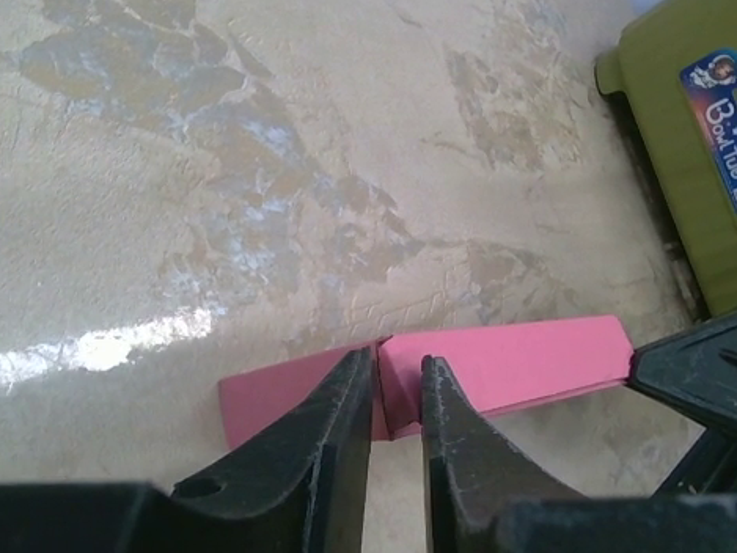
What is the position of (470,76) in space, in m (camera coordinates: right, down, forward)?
(0.064, -0.125, 0.375)

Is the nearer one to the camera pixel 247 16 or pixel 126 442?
pixel 126 442

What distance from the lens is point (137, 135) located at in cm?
22.1

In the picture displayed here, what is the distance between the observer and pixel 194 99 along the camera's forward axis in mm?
241

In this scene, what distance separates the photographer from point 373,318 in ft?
0.859

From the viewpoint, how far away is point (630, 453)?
0.356 metres

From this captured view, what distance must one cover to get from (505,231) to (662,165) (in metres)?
0.203

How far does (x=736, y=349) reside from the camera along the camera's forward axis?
21.9 cm

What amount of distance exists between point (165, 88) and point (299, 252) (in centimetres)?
7.8

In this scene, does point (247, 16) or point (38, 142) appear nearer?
point (38, 142)

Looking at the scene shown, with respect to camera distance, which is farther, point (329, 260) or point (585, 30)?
point (585, 30)

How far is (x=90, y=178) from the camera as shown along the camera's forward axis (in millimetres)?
206

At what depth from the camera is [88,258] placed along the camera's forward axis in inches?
7.76

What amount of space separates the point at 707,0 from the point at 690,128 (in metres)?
0.091

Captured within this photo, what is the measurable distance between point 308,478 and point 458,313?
0.736ft

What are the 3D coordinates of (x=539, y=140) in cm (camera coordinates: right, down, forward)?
(11.6, -9.2, 40.5)

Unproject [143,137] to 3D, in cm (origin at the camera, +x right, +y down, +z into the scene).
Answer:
(-7.8, -4.9, 22.2)

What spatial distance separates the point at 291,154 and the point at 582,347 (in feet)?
0.466

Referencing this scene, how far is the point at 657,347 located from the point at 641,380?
1.4 cm

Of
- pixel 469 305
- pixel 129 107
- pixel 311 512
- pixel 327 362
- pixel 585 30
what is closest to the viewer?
pixel 311 512

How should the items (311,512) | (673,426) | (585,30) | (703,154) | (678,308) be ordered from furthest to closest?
(585,30), (678,308), (703,154), (673,426), (311,512)

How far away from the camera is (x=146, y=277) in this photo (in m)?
0.207

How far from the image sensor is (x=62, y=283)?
0.190 meters
